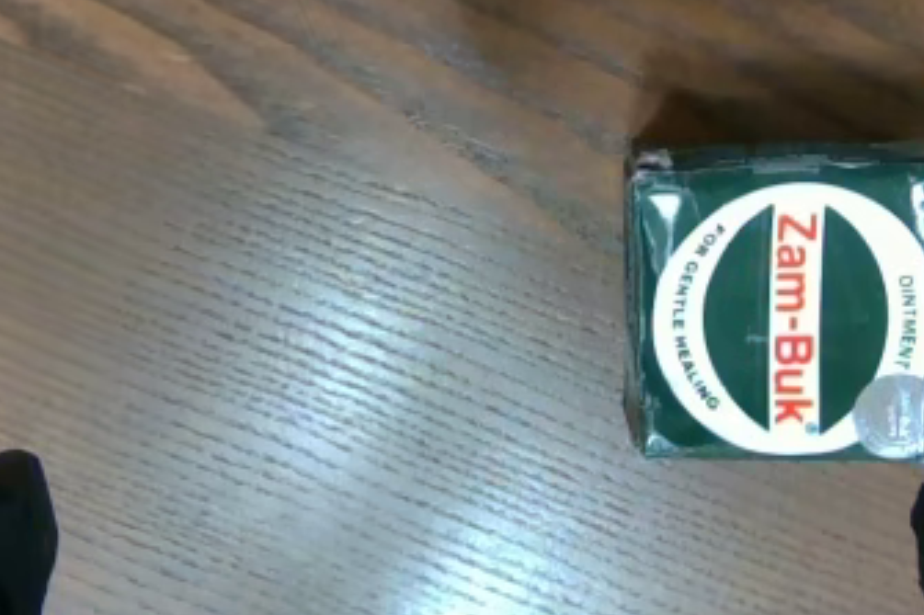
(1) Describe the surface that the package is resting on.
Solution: A brown wood-grain surface
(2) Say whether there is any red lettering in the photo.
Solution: Yes, there is red lettering on the green package.
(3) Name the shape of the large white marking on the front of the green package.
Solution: A circular ring
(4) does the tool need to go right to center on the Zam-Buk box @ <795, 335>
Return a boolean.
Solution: true
